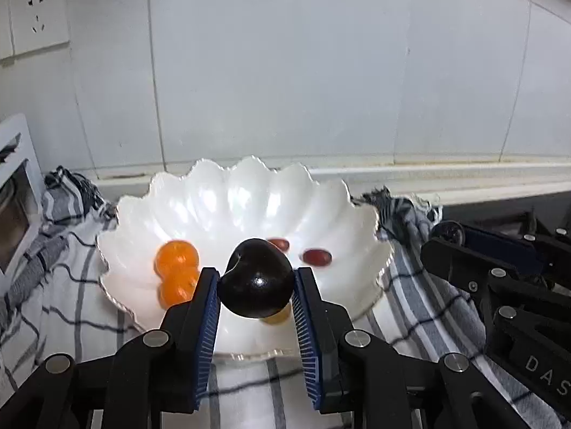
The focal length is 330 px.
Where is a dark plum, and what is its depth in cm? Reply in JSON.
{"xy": [257, 284], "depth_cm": 11.1}
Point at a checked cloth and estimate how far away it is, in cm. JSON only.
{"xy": [260, 419], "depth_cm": 21.7}
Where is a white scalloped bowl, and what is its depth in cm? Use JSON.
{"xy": [238, 198], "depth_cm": 42.6}
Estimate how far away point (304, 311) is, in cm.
9.6
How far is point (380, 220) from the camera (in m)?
0.392
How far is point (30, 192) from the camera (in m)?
0.382
